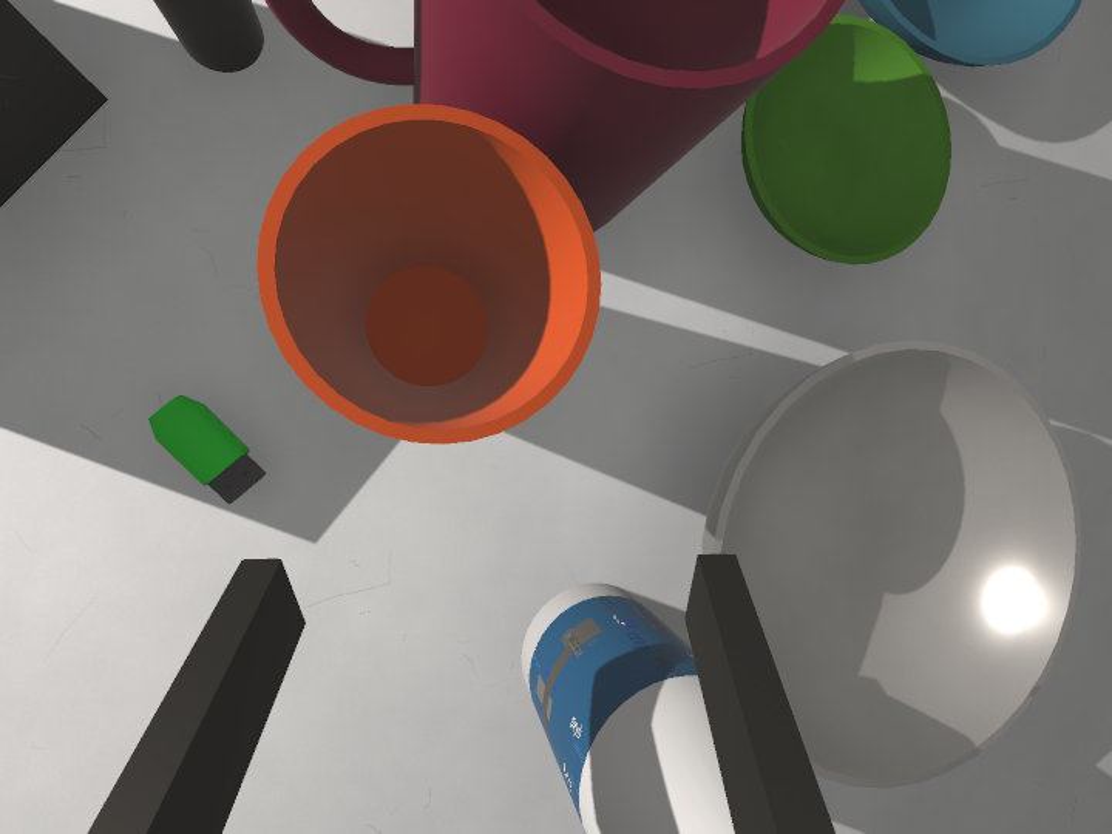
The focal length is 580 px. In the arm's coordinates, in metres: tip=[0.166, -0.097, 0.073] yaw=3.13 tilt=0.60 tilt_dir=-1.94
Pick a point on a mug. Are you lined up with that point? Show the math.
Mug: at (578, 81)
Going straight down, the gripper lands at: (453, 493)
Error right in the image ≈ 0.017 m
Error up in the image ≈ 0.092 m
Image right, in the arm's axes = (cos(yaw), sin(yaw)) = (cos(3.13), sin(3.13)) = (-1.000, 0.012)
Image up, in the arm's axes = (-sin(yaw), cos(yaw)) = (-0.012, -1.000)
Move = error right * image right + error up * image up = 0.017 * (-1.000, 0.012) + 0.092 * (-0.012, -1.000) = (-0.018, -0.092) m
Target = tip + move = (0.166, -0.097) + (-0.018, -0.092) = (0.148, -0.189) m
Distance to move = sqrt((-0.018)^2 + (-0.092)^2) = 0.094 m
Lined up (within 0.02 m)? 0.094 >= 0.02, so no
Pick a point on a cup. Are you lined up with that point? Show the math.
Cup: at (428, 274)
Going straight down, the gripper lands at: (453, 493)
Error right in the image ≈ -0.007 m
Error up in the image ≈ 0.077 m
Image right, in the arm's axes = (cos(yaw), sin(yaw)) = (cos(3.13), sin(3.13)) = (-1.000, 0.012)
Image up, in the arm's axes = (-sin(yaw), cos(yaw)) = (-0.012, -1.000)
Move = error right * image right + error up * image up = -0.007 * (-1.000, 0.012) + 0.077 * (-0.012, -1.000) = (0.006, -0.077) m
Target = tip + move = (0.166, -0.097) + (0.006, -0.077) = (0.172, -0.174) m
Distance to move = sqrt(0.006^2 + (-0.077)^2) = 0.077 m
Lined up (within 0.02 m)? 0.077 >= 0.02, so no
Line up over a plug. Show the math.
Plug: at (206, 447)
Going straight down, the gripper lands at: (453, 493)
Error right in the image ≈ -0.075 m
Error up in the image ≈ 0.020 m
Image right, in the arm's axes = (cos(yaw), sin(yaw)) = (cos(3.13), sin(3.13)) = (-1.000, 0.012)
Image up, in the arm's axes = (-sin(yaw), cos(yaw)) = (-0.012, -1.000)
Move = error right * image right + error up * image up = -0.075 * (-1.000, 0.012) + 0.020 * (-0.012, -1.000) = (0.075, -0.021) m
Target = tip + move = (0.166, -0.097) + (0.075, -0.021) = (0.241, -0.118) m
Distance to move = sqrt(0.075^2 + (-0.021)^2) = 0.078 m
Already lined up (within 0.02 m)? 0.078 >= 0.02, so no
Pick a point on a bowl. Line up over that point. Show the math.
Bowl: at (848, 145)
Going straight down, the gripper lands at: (453, 493)
Error right in the image ≈ 0.162 m
Error up in the image ≈ 0.136 m
Image right, in the arm's axes = (cos(yaw), sin(yaw)) = (cos(3.13), sin(3.13)) = (-1.000, 0.012)
Image up, in the arm's axes = (-sin(yaw), cos(yaw)) = (-0.012, -1.000)
Move = error right * image right + error up * image up = 0.162 * (-1.000, 0.012) + 0.136 * (-0.012, -1.000) = (-0.164, -0.134) m
Target = tip + move = (0.166, -0.097) + (-0.164, -0.134) = (0.002, -0.231) m
Distance to move = sqrt((-0.164)^2 + (-0.134)^2) = 0.212 m
Already lined up (within 0.02 m)? 0.212 >= 0.02, so no
